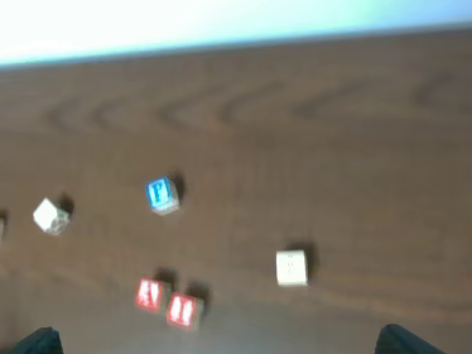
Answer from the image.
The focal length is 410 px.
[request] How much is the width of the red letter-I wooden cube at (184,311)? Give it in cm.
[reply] 3.9 cm
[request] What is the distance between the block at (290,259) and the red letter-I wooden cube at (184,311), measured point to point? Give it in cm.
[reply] 13.4 cm
